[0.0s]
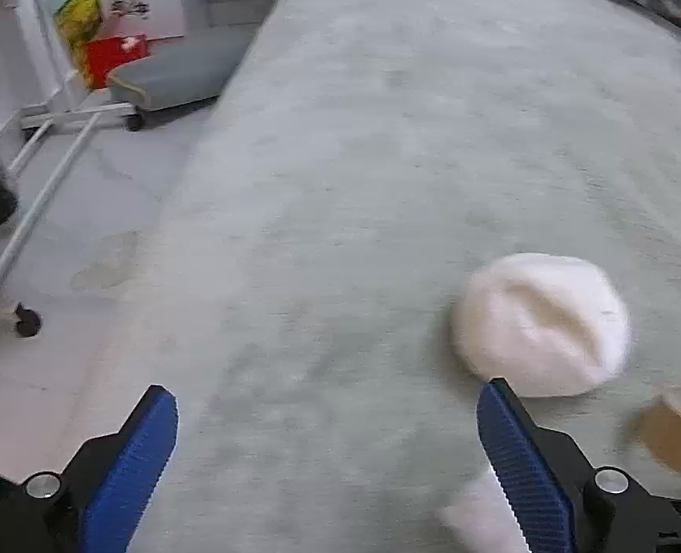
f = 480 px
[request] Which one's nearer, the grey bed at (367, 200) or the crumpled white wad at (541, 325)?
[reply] crumpled white wad
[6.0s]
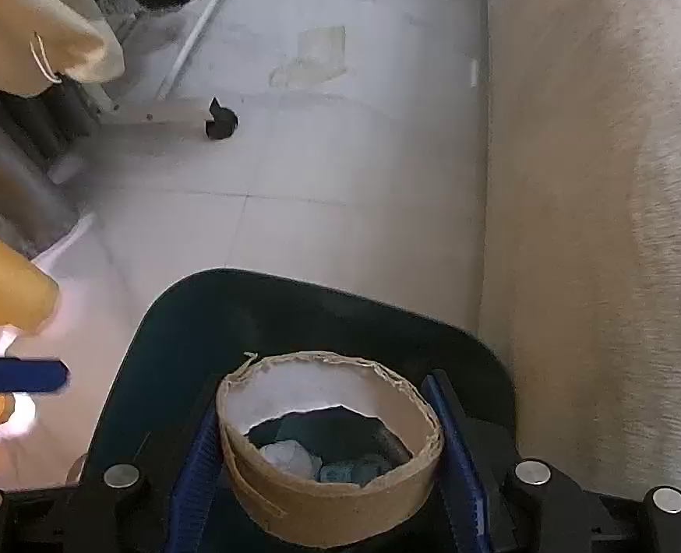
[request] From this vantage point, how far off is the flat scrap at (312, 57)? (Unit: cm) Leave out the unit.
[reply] 72.3
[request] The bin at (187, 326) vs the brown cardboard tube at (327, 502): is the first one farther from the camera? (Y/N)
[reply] Y.
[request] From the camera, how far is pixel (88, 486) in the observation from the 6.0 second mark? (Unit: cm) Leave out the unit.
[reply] 7.1
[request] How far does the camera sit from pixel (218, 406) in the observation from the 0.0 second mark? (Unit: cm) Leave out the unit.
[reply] 17.7
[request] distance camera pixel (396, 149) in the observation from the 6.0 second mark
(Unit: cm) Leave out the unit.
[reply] 62.1
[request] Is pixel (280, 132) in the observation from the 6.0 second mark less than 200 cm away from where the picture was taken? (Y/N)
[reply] Y.
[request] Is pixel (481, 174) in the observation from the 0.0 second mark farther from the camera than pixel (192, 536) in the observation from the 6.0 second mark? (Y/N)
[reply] Y.
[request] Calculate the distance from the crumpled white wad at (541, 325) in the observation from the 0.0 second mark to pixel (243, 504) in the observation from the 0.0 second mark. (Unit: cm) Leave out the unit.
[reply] 11.9
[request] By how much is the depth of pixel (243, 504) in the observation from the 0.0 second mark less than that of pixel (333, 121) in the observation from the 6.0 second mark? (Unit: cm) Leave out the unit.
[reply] 51.0
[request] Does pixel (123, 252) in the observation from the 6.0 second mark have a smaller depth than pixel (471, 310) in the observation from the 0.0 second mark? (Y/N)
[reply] N.
